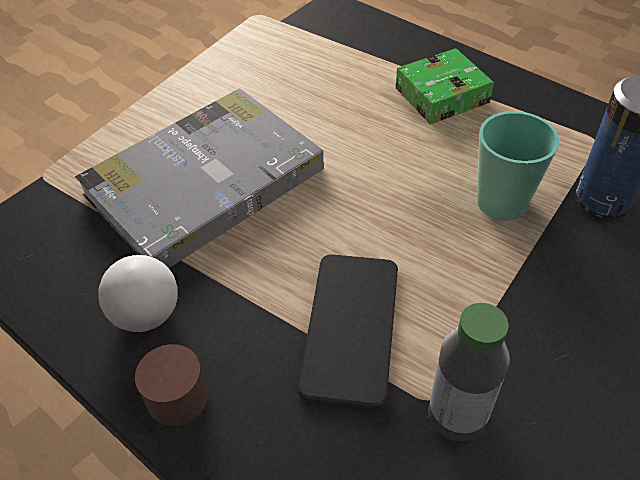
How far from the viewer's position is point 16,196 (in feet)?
2.271

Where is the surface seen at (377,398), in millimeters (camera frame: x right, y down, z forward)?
(45, 124, 525)

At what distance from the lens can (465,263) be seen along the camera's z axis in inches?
24.36

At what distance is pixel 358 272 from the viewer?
0.605 meters

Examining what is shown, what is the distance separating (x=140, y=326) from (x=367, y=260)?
8.16 inches

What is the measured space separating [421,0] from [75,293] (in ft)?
6.968

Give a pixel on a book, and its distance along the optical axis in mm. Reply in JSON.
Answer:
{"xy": [200, 177], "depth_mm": 663}

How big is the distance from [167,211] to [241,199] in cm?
7.0

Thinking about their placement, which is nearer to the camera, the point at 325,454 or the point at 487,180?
the point at 325,454

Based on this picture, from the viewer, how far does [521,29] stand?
229.7cm

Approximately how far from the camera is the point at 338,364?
545 mm

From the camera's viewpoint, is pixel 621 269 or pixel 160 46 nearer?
pixel 621 269

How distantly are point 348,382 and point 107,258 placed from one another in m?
0.263

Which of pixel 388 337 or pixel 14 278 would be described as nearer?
pixel 388 337

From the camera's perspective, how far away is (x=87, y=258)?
636mm

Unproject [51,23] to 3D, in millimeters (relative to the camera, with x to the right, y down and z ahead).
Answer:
(-960, -774, 2403)

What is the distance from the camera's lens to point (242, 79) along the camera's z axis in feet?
2.654

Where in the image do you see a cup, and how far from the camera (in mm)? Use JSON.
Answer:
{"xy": [507, 176], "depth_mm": 598}

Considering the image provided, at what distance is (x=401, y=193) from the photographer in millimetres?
679
